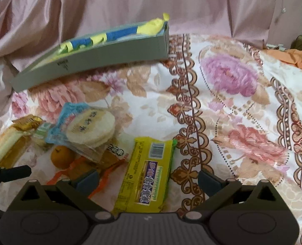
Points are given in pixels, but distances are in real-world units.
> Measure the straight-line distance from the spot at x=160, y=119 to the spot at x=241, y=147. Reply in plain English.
Around 12.0 cm.
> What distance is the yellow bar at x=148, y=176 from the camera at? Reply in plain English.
Depth: 16.1 cm.
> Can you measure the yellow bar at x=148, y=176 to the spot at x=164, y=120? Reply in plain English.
Somewhere around 9.0 cm.
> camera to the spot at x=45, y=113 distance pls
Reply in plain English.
28.8 cm.
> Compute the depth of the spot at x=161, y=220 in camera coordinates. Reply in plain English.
Its depth is about 5.1 cm.
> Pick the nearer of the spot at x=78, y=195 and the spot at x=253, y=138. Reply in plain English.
The spot at x=78, y=195 is in front.
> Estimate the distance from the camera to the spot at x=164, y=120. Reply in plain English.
About 22.3 cm from the camera.
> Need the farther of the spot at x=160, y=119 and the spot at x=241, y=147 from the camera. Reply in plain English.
the spot at x=160, y=119
